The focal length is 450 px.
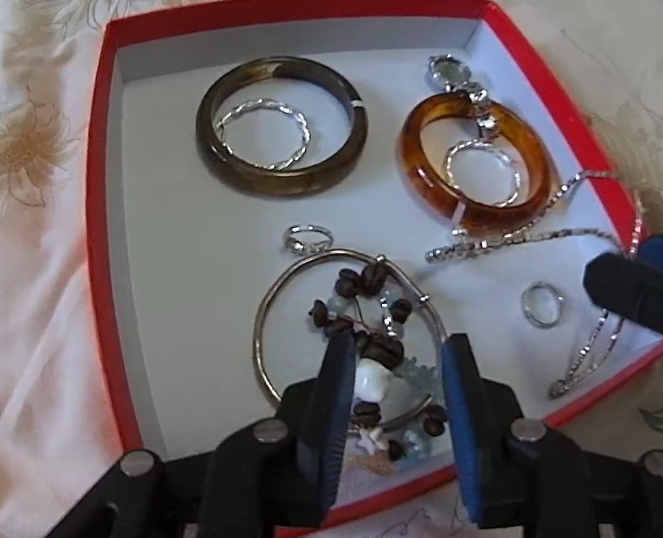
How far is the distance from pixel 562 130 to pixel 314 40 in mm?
132

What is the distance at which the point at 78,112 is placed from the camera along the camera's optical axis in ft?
0.614

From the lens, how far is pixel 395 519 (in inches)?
5.17

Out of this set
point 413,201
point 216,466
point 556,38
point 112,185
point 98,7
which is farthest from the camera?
point 556,38

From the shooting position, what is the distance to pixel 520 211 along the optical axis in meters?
0.180

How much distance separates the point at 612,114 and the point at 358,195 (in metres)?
0.172

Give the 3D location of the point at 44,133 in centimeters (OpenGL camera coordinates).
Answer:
(-14.5, 6.2, -18.0)

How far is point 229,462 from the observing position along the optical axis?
0.072 m

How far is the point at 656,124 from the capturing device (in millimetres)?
220

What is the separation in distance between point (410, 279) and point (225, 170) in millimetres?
86

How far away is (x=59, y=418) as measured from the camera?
136 millimetres

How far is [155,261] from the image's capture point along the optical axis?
0.530 ft

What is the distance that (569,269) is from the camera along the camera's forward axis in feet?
0.598

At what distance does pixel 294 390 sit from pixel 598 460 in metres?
0.066

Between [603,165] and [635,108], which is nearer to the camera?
[603,165]

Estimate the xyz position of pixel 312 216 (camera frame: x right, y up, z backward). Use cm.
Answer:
(-0.8, 2.1, -17.7)

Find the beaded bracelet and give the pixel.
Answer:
(366, 315)

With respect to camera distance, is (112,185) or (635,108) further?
(635,108)
